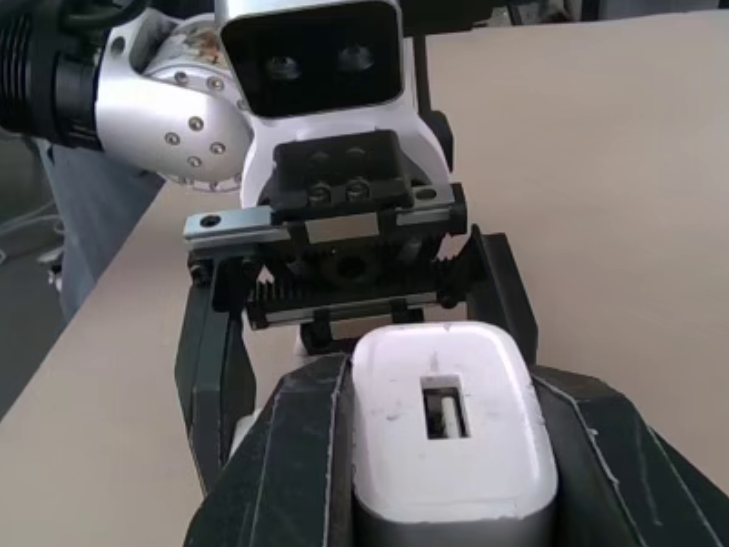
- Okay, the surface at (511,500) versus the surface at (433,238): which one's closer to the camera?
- the surface at (511,500)
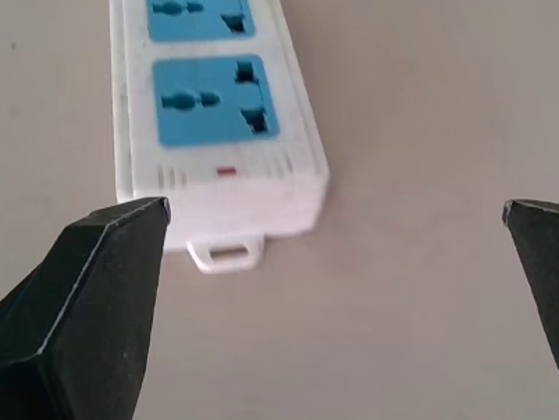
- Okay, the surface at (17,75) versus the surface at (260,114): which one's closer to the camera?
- the surface at (260,114)
